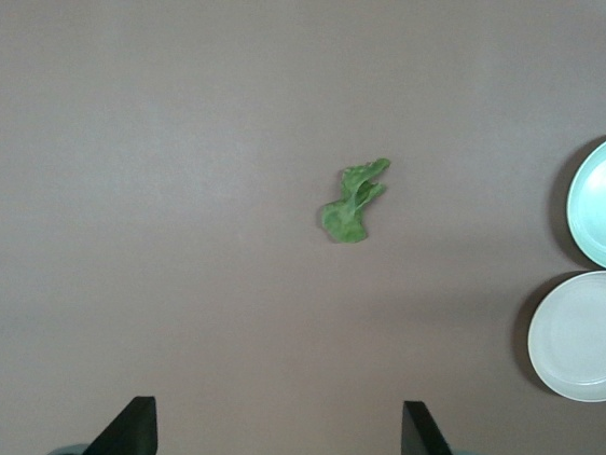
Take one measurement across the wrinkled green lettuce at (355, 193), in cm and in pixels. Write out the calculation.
Real size ≈ 11.7 cm
Endpoints: (337, 241), (368, 162)
Apparent size = √((368 − 337)² + (241 − 162)²) = 85 px
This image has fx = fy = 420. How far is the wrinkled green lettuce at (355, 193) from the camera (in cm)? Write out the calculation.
Depth = focal length × real size / apparent size = 420 × 11.7 / 85 = 57.8 cm
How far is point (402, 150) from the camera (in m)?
0.593
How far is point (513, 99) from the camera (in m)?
0.578
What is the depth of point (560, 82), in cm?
57.3
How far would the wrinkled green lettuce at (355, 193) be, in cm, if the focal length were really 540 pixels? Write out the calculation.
Depth = focal length × real size / apparent size = 540 × 11.7 / 85 = 74.3 cm
